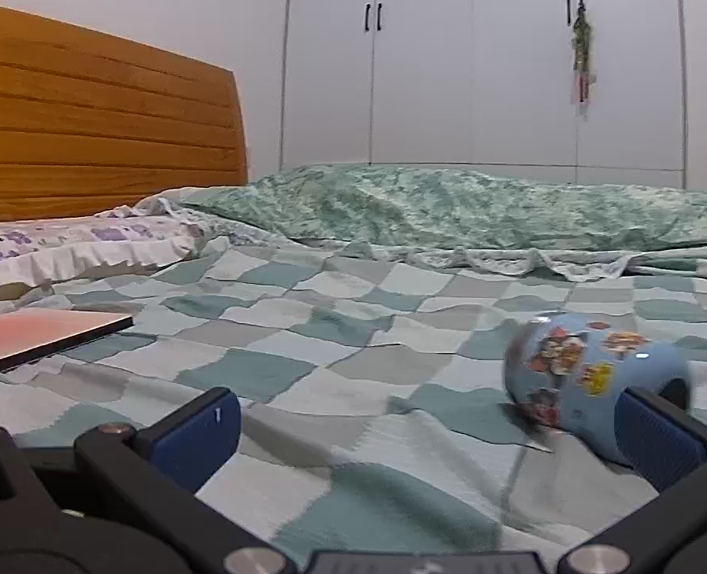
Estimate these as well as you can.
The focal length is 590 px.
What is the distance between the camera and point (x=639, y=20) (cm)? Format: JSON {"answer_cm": 196.5}
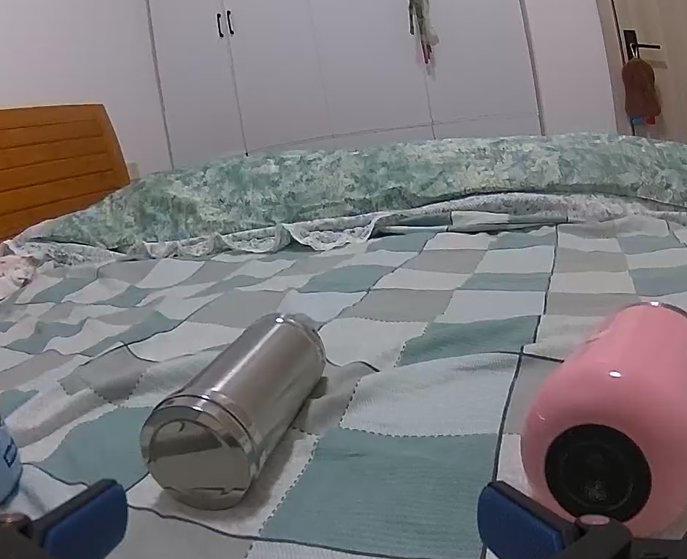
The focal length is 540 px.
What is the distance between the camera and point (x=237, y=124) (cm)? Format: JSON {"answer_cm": 242.9}
